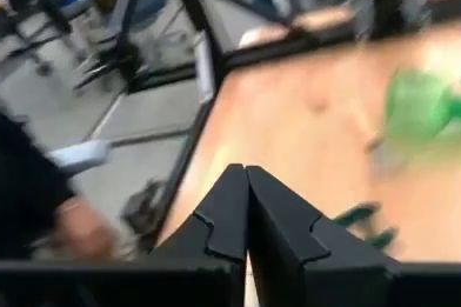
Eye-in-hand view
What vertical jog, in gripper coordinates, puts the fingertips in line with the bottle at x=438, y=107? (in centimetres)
down 9.1cm

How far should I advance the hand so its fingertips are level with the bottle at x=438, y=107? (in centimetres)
33.8cm

